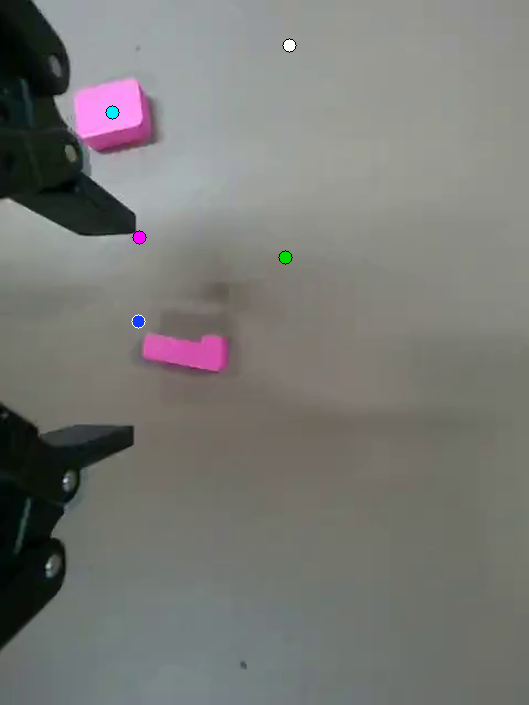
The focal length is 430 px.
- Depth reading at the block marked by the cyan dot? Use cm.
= 19.7
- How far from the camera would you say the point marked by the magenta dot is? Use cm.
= 20.6
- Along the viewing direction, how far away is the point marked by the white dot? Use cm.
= 19.7
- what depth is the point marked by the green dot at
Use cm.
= 19.4
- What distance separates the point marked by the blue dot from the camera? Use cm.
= 20.5
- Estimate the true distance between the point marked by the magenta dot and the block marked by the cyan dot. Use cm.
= 5.7
